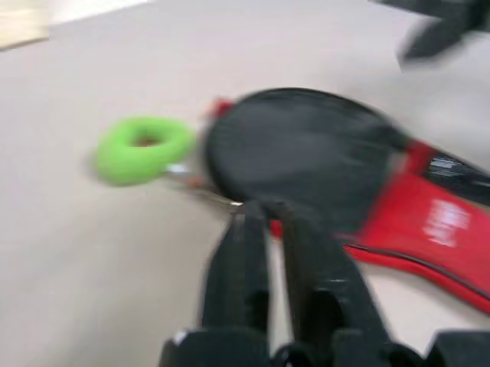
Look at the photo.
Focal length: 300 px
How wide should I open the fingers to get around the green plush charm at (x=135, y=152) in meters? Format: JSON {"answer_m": 0.072}
